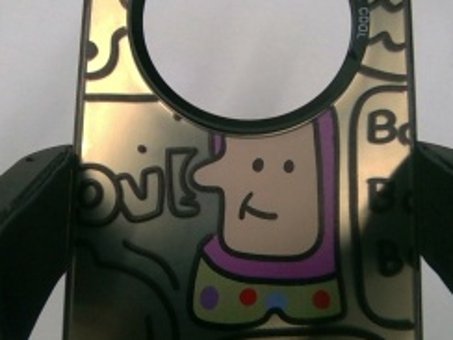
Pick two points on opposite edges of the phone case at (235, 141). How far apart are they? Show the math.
Physical span: about 7.0 cm
Opposite edges: (75, 141), (411, 141)
Apparent span = 411 - 75 = 336 px
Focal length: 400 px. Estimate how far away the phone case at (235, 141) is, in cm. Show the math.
Depth = focal length * physical span / apparent span = 400 * 7.0 / 336 = 8.3 cm
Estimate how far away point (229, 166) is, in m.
0.080
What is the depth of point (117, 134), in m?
0.084
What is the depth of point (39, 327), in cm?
16.4
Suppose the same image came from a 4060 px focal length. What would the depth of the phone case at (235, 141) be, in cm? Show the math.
Depth = focal length * physical span / apparent span = 4060 * 7.0 / 336 = 84.6 cm
